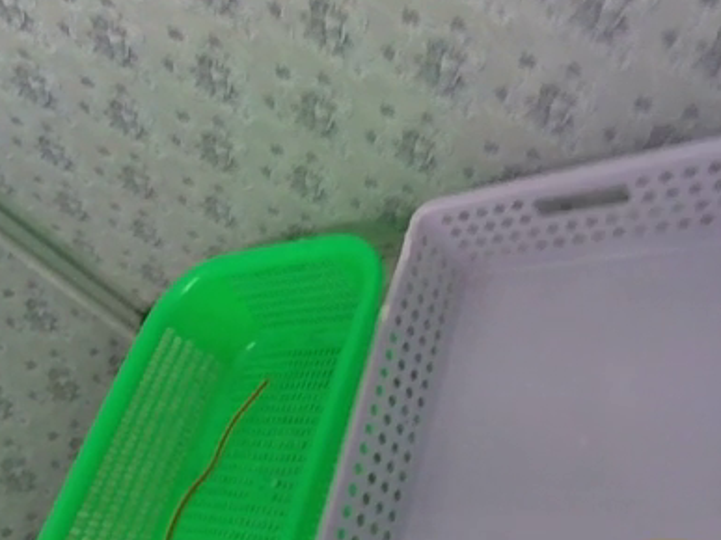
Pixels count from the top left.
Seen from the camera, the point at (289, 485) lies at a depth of 23 in.
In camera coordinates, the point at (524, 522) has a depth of 18 in.
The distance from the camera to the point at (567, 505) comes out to 18 in.
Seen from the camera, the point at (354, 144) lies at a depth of 24 in.
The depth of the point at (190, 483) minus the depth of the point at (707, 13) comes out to 8 in.
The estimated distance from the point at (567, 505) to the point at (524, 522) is 1 in.
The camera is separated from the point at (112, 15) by 22 in.
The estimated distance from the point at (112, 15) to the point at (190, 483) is 16 in.
